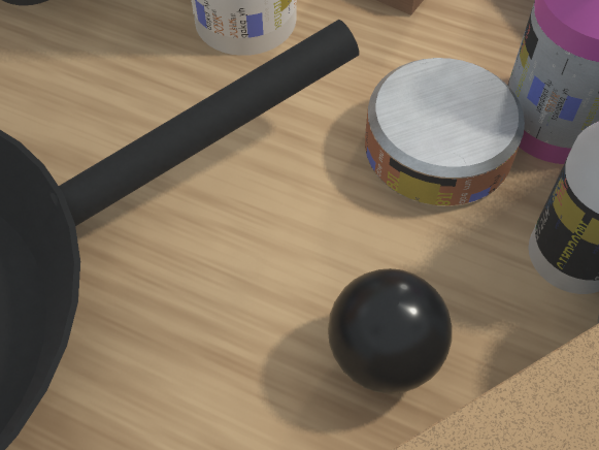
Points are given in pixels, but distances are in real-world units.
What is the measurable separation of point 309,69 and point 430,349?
155 mm

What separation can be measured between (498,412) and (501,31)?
0.29m

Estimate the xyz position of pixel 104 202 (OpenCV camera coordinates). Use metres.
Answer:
(-0.097, -0.011, 0.384)

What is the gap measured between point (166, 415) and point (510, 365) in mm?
167

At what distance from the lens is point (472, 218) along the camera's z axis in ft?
1.39

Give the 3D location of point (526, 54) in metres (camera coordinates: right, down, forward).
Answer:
(0.120, -0.090, 0.408)

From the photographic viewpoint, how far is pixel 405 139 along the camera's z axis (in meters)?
0.41

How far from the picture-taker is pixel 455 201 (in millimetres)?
418

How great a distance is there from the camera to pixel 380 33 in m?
0.50

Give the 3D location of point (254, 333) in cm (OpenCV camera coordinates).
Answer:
(-2.3, 5.4, 38.7)

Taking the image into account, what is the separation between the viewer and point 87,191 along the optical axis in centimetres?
37.9

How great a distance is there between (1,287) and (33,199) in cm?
4.8

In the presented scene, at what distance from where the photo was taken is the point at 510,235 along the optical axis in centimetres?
41.6

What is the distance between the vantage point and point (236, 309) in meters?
0.39

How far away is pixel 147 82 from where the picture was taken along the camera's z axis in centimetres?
47.7

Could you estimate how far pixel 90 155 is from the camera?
0.45 meters

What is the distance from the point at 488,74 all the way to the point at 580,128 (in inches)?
2.30
